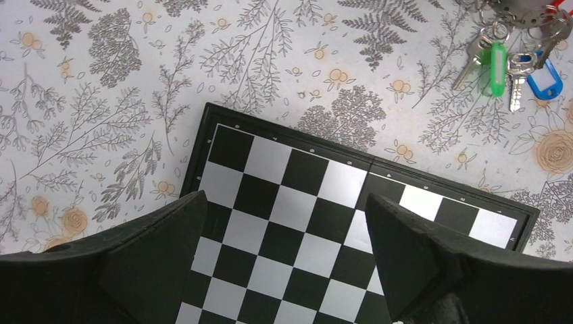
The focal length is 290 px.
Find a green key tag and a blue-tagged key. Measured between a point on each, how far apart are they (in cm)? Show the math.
Green key tag: at (498, 48), depth ≈ 25.6 cm
Blue-tagged key: at (544, 80), depth ≈ 26.6 cm
Difference across the image ≈ 5.6 cm
Depth difference = 26.6 - 25.6 = 1.0 cm
Total distance = √(difference across the image² + depth difference²) = √(5.6² + 1.0²) = 5.7 cm
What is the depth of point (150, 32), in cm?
27.7
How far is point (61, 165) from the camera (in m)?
0.296
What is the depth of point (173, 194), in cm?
28.5
